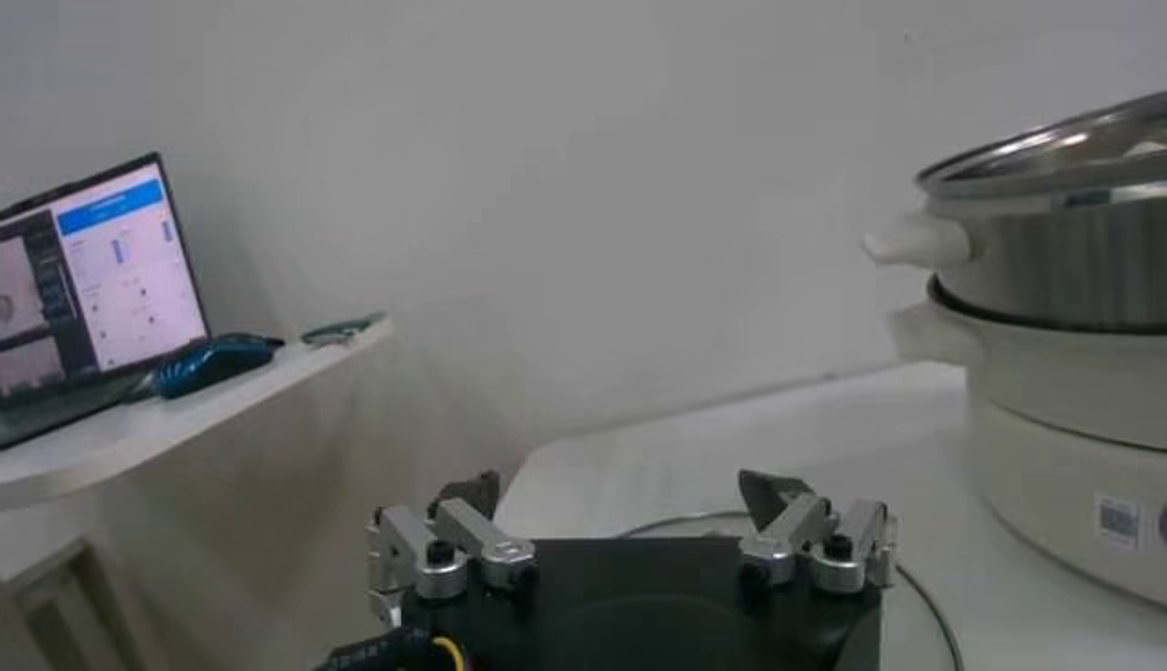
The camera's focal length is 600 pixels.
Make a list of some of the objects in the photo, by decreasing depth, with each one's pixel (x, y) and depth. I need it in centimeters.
1. laptop: [97, 279], 72.9 cm
2. blue computer mouse: [205, 363], 50.4 cm
3. white electric steamer pot: [1045, 248], 27.6 cm

